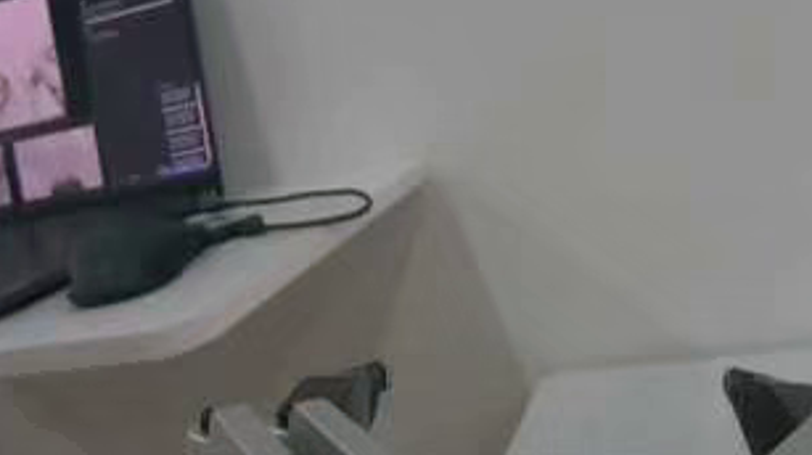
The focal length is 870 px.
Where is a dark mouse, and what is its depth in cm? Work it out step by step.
Position in the image: (130, 257)
Endpoints: (68, 273), (257, 221)
Span in the image = √((257 − 68)² + (273 − 221)²) = 196 px
True span ≈ 12.3 cm
Distance from the camera = focal length × true span ÷ span in the image = 870 × 12.3 ÷ 196 = 54.6 cm
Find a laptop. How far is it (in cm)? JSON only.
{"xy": [40, 43], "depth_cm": 80.8}
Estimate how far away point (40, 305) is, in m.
0.546
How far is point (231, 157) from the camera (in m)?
0.816
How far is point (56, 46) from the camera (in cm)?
80.3
